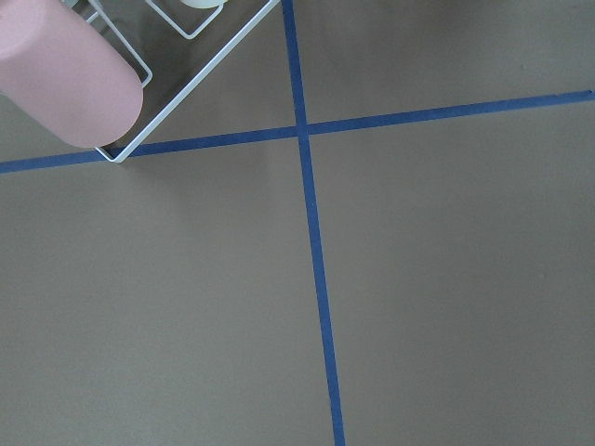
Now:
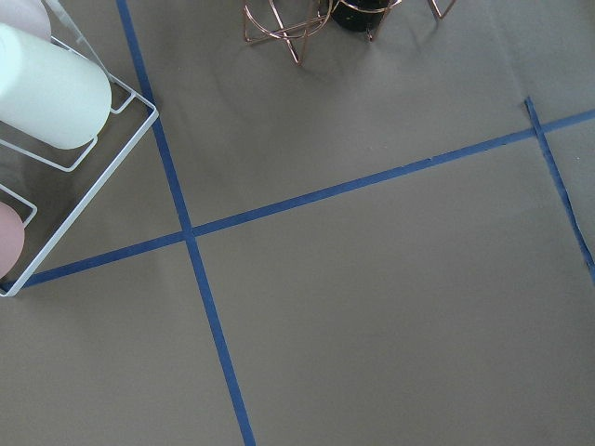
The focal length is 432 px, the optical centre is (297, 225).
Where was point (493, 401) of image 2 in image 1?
[591, 370]
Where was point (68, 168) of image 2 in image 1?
[188, 35]
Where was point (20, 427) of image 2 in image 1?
[114, 292]
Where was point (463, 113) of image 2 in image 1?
out of view
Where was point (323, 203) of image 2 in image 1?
[455, 122]
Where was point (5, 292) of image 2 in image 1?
[112, 157]
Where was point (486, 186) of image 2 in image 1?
out of view
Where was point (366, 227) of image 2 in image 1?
[499, 157]
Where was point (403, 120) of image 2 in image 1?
[572, 38]
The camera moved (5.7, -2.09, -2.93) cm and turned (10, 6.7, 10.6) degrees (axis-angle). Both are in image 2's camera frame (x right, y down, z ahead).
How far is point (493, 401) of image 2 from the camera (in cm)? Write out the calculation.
Match in image 1: (591, 370)
Lens distortion: small
With the camera's turn undone = (591, 370) rotated by (-10, -6.7, -10.6) degrees = (565, 391)
Disparity in x = 565 - 493 = 72 px
Pixels from centre = 565 - 297 = 268 px
Depth = (focal length * move right - pixels from centre * move ahead) / disparity = (432 * 5.7 - 268 * (-2.93)) / 72 = (2462.4 - (-785.24)) / 72 = 3247.64 / 72 = 45.1 cm
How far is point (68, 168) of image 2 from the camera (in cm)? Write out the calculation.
Match in image 1: (188, 35)
Lens distortion: small
With the camera's turn undone = (188, 35) rotated by (-10, -6.7, -10.6) degrees = (114, 140)
Disparity in x = 114 - 68 = 46 px
Pixels from centre = 114 - 297 = -183 px
Depth = (focal length * move right - pixels from centre * move ahead) / disparity = (432 * 5.7 - (-183) * (-2.93)) / 46 = (2462.4 - 536.19) / 46 = 1926.21 / 46 = 41.9 cm
